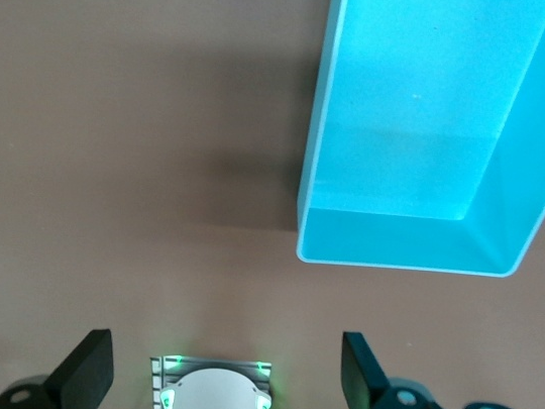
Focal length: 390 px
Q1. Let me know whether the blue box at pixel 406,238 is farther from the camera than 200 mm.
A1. yes

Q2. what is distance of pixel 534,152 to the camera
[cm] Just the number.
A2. 41

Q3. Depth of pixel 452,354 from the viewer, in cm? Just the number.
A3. 65

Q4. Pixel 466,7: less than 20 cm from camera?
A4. no

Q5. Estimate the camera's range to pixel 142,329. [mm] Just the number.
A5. 595

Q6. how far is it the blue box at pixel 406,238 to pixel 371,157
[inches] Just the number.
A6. 4

